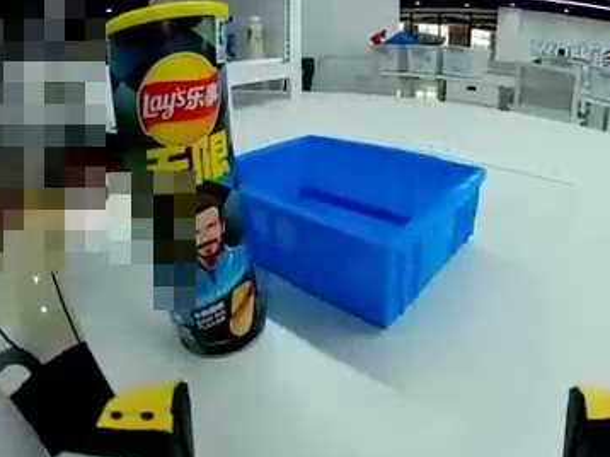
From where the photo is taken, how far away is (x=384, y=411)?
0.177 m

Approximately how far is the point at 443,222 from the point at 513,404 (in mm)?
138

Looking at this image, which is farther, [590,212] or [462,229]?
[590,212]

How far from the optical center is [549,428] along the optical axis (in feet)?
0.456

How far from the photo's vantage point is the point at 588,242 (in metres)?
0.288

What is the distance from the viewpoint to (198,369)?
8.58 inches

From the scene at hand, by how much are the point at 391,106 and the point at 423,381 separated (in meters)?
0.985

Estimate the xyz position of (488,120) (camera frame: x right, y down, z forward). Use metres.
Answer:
(0.480, -0.294, 0.838)

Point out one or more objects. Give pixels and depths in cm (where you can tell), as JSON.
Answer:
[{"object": "can", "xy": [191, 174], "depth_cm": 16.7}, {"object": "blue box", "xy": [356, 217]}]

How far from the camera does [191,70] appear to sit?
0.487ft

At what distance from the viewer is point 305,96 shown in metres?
1.361

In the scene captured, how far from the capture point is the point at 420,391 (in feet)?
0.607

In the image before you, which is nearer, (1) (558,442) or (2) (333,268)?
(1) (558,442)

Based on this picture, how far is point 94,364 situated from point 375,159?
32.7 centimetres

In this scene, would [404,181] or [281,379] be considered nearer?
[281,379]

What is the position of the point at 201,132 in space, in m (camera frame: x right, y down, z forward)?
(-0.051, -0.045, 0.162)

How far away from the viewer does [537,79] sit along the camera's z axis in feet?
5.852

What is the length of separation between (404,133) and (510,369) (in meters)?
0.612
